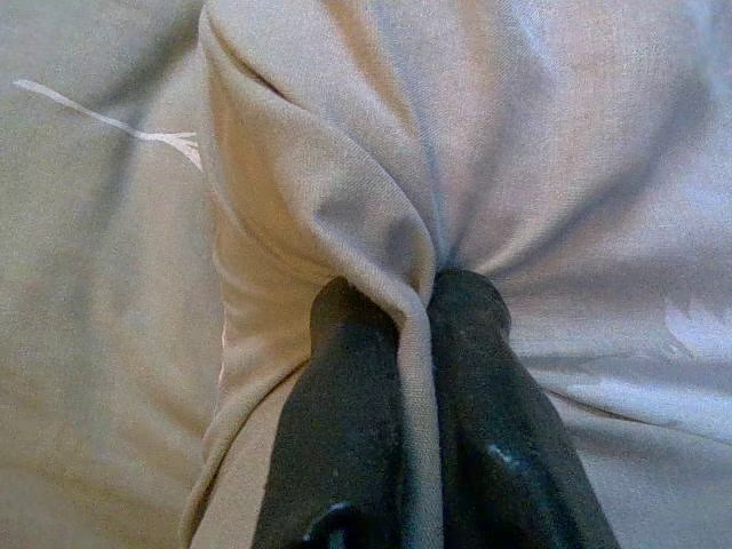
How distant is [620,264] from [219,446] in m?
0.11

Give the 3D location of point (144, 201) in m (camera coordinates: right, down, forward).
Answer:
(-0.073, -0.023, 0.147)

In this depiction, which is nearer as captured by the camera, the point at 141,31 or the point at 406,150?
the point at 406,150

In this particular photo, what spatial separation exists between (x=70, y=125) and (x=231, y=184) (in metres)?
0.08

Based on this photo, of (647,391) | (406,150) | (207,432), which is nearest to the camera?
(406,150)

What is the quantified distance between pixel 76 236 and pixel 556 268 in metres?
0.14

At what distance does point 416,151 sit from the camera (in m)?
0.08

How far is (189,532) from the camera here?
0.432 feet

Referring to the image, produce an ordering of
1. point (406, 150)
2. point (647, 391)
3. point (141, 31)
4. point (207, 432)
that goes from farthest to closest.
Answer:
point (141, 31) > point (207, 432) > point (647, 391) > point (406, 150)

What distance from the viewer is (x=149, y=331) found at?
14.0 cm

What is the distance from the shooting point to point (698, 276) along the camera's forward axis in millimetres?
100

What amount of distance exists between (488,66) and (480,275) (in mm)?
40

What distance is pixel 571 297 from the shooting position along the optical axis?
0.327ft

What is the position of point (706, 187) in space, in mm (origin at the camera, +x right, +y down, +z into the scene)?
(72, -19, 98)

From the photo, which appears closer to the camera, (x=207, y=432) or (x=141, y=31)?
(x=207, y=432)

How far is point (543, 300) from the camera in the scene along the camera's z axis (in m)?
0.10

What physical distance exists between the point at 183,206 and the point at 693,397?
0.15 m

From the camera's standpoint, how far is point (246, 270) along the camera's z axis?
11.9 cm

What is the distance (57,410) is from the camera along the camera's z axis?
5.29 inches

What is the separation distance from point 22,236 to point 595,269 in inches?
6.18

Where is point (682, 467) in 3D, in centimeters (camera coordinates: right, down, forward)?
(6.6, 4.1, 9.7)

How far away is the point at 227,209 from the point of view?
0.377 ft
